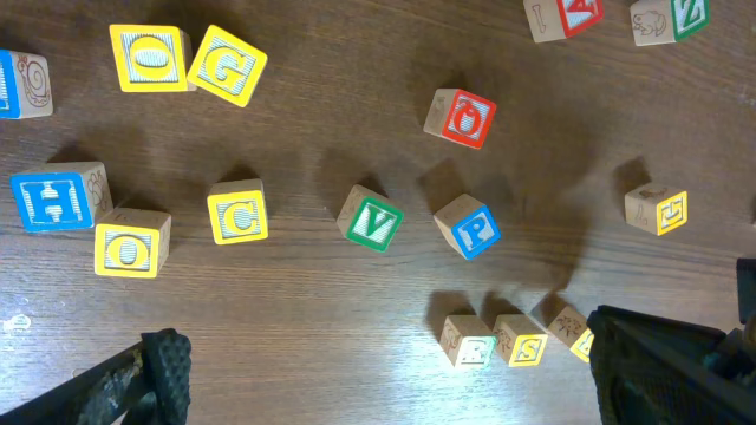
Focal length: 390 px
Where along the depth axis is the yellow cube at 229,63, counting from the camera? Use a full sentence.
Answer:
The yellow cube at 229,63 lies at roughly 19.5 centimeters from the camera.
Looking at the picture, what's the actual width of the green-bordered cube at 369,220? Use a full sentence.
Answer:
The breadth of the green-bordered cube at 369,220 is about 3.9 centimeters.
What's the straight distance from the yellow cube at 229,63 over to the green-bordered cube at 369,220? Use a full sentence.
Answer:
The direct distance between the yellow cube at 229,63 and the green-bordered cube at 369,220 works out to 11.7 centimeters.
